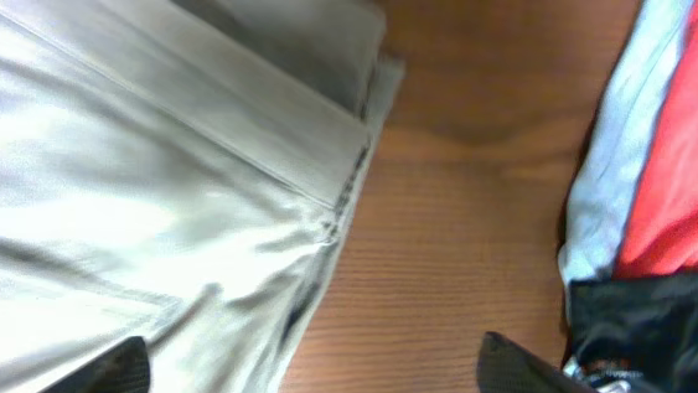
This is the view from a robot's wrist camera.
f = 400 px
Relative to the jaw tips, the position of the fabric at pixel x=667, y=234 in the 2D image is higher.
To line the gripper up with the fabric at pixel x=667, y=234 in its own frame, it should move 8.3 inches to the right and 1.4 inches down.
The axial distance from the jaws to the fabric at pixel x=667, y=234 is 5.6 inches.
